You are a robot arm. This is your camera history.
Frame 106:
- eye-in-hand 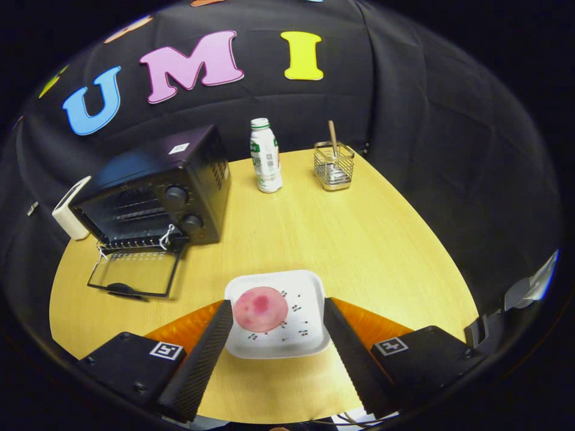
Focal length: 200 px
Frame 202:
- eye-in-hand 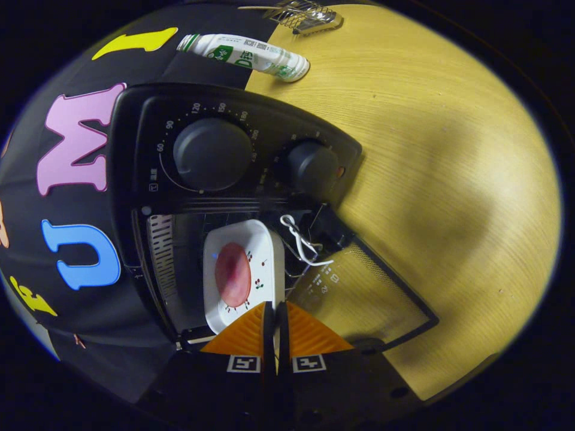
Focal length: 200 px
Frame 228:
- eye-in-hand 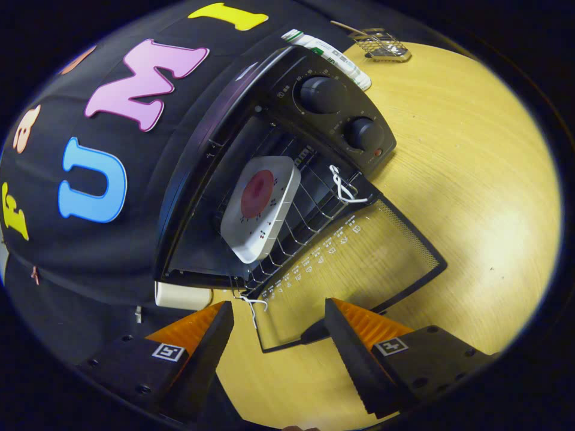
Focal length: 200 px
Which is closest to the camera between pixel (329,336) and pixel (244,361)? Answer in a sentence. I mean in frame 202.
Of pixel (329,336) and pixel (244,361), the lower depth value goes to pixel (244,361).
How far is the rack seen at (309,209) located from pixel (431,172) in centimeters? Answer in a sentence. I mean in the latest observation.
The distance separating the rack seen at (309,209) and pixel (431,172) is roughly 16.6 centimetres.
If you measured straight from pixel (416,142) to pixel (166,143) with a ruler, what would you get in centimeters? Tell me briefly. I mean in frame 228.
The distance from pixel (416,142) to pixel (166,143) is 62.6 centimetres.
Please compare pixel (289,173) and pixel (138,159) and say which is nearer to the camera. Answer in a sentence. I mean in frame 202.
Looking at pixel (289,173) and pixel (138,159), what sits nearer the lens is pixel (138,159).
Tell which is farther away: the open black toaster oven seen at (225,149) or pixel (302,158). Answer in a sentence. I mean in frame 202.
When the open black toaster oven seen at (225,149) and pixel (302,158) are compared by camera distance, the farther is pixel (302,158).
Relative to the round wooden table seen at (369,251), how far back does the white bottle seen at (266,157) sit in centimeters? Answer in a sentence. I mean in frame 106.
The depth gap between the round wooden table seen at (369,251) and the farther white bottle seen at (266,157) is 8.4 centimetres.
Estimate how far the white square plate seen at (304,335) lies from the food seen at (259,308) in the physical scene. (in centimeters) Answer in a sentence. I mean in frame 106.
Taking depth into account, the food seen at (259,308) and the white square plate seen at (304,335) are 8.1 centimetres apart.
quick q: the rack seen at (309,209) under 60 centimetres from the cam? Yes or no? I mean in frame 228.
yes
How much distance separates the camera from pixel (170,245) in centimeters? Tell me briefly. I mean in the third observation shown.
Pixel (170,245) sits 17.6 centimetres from the camera.
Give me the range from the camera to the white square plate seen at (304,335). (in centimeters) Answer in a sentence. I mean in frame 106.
The distance between the lens and the white square plate seen at (304,335) is 23.0 centimetres.
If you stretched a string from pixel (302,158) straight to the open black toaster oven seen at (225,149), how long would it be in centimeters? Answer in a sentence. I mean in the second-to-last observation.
Pixel (302,158) and the open black toaster oven seen at (225,149) sit about 4.9 centimetres from each other.
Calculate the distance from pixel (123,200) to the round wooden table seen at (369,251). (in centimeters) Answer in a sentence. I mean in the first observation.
The segment joining pixel (123,200) and the round wooden table seen at (369,251) has a length of 62.3 centimetres.
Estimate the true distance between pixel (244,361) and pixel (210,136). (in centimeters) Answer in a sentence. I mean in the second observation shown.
Taking depth into account, pixel (244,361) and pixel (210,136) are 10.9 centimetres apart.
